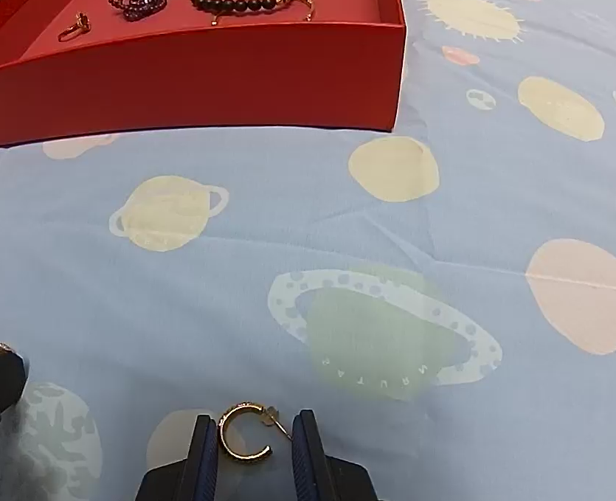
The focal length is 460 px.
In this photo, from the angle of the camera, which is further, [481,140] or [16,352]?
[481,140]

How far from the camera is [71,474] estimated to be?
0.368ft

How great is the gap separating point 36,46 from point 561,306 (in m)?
0.338

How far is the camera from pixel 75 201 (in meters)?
0.171

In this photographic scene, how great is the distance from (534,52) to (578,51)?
4.0 centimetres

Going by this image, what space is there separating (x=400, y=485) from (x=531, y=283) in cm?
8.0

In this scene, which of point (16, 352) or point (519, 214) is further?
point (519, 214)

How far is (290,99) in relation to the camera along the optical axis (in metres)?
0.173

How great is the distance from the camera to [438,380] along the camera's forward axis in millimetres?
127

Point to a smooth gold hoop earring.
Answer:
[246, 432]

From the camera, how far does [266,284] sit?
14.6 cm

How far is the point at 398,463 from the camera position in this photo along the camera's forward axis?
114mm

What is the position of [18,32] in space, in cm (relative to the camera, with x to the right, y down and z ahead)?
(-18.9, -16.0, 24.3)

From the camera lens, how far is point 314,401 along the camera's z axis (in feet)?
0.409

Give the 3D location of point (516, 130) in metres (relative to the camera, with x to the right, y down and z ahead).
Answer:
(0.093, -0.056, 0.185)

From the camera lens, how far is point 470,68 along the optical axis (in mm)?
210

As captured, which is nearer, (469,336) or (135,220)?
(469,336)
